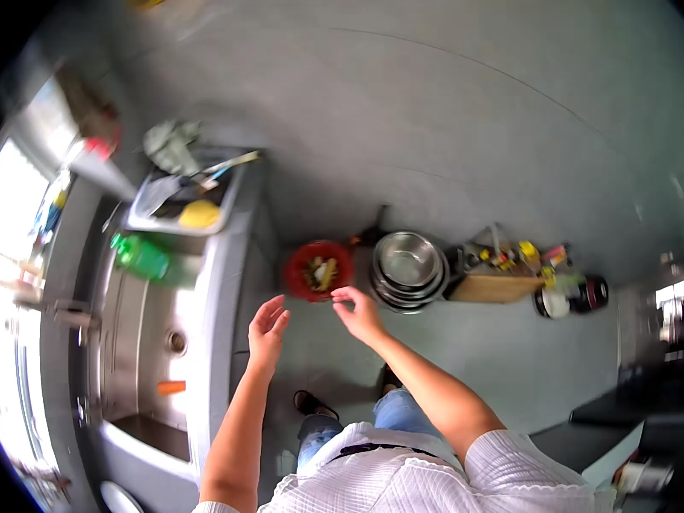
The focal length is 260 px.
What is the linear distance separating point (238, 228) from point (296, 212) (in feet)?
1.465

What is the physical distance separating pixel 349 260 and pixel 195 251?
67.0 centimetres

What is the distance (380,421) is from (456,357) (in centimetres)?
87.2

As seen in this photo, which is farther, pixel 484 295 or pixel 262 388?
pixel 484 295

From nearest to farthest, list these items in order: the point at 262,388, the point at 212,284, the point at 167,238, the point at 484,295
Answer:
the point at 262,388 → the point at 212,284 → the point at 167,238 → the point at 484,295

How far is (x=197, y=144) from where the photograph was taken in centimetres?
51.0

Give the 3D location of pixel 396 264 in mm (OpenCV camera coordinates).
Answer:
(237, 34, 1141)

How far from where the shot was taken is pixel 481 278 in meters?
1.124

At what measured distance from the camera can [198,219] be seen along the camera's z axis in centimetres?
61.5

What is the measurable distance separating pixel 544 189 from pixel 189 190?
1.260 metres

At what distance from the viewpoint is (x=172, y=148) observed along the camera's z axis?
476mm

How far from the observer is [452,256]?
1.174 m

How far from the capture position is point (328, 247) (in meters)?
1.194

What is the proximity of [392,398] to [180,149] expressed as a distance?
908mm

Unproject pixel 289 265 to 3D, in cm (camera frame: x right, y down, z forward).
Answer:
(-24.4, 4.0, 120.3)

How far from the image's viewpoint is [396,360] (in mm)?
411

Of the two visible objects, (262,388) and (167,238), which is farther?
(167,238)

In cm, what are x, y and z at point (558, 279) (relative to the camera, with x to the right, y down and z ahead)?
(145.7, 14.4, 133.4)

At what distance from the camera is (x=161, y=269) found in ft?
2.589

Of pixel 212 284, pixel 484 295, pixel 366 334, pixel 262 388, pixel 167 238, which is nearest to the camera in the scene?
pixel 262 388

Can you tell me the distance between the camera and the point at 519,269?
3.783ft

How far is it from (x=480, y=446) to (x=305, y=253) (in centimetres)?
104.2
